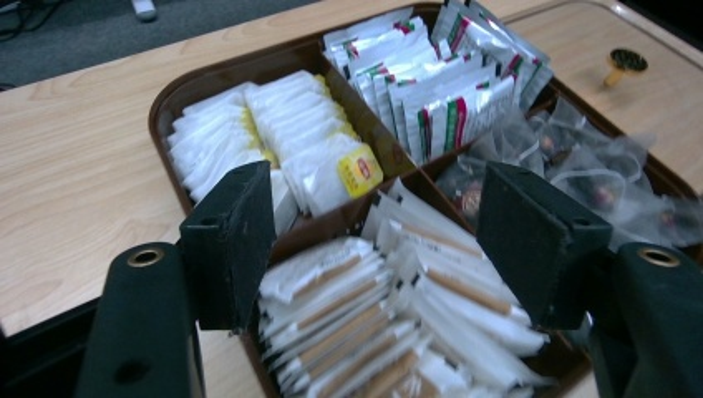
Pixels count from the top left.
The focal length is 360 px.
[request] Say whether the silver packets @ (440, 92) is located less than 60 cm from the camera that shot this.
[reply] Yes
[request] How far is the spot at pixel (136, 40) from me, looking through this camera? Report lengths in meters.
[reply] 1.311 m from the camera.
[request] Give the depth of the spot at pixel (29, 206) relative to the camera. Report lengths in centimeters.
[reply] The depth is 23.9 cm.
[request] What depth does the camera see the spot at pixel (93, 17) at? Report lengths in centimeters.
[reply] Approximately 135.8 cm.
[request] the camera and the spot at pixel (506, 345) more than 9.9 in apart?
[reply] No
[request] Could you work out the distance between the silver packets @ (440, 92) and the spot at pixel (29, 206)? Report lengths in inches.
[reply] Looks like 11.2 in.
